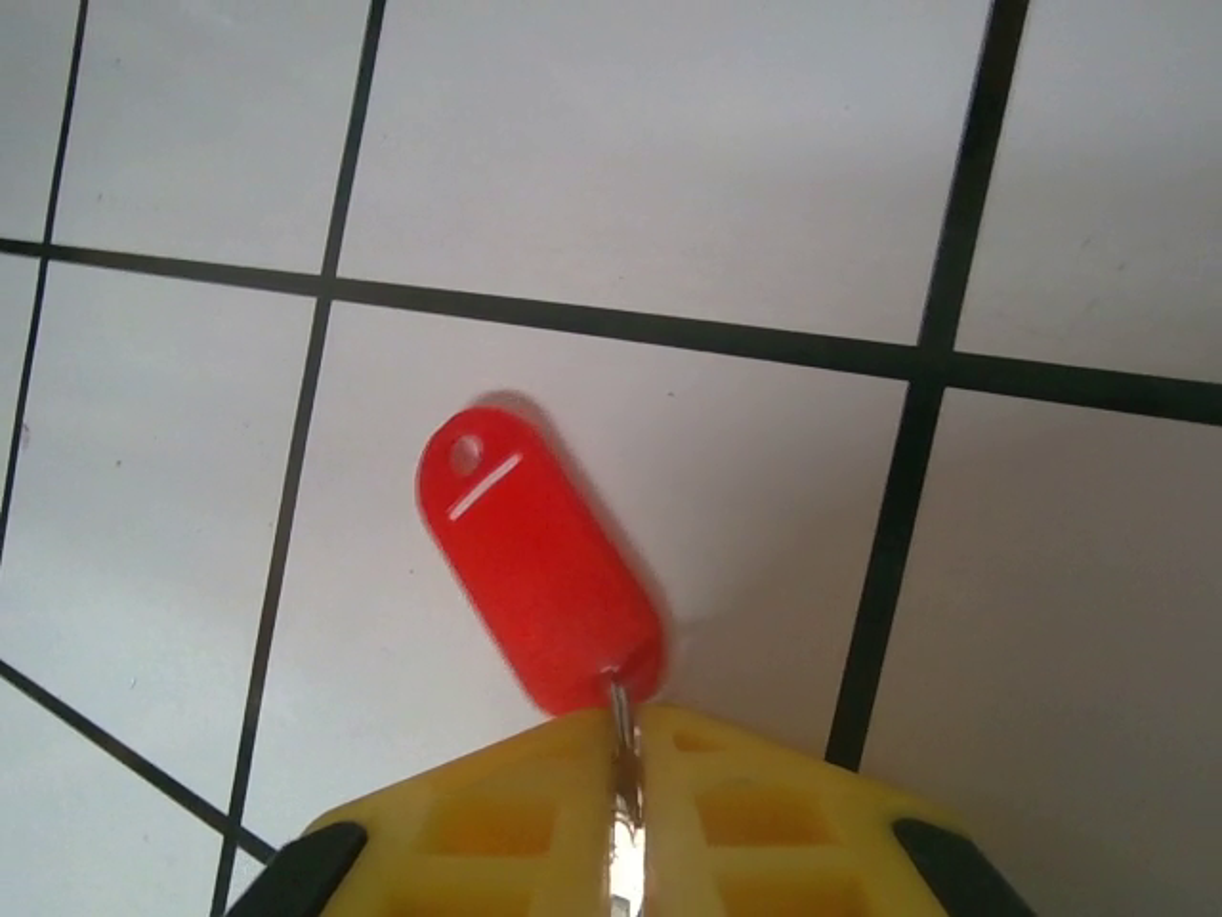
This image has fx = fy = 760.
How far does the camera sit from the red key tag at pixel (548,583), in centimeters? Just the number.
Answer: 10.3
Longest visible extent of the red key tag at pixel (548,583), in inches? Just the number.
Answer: 1.7
